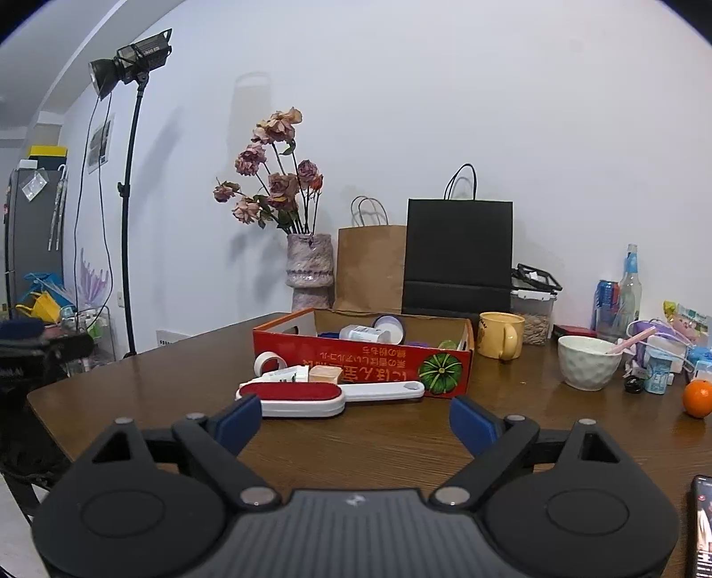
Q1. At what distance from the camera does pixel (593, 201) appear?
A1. 25.4 inches

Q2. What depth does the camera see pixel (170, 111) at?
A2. 44.9 inches

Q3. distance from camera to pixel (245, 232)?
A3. 42.2 inches

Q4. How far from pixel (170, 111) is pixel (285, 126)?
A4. 41.5 inches

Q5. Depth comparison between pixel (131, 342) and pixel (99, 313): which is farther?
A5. pixel (99, 313)

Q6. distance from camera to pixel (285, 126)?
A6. 24.4 inches

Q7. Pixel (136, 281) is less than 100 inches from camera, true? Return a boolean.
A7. true

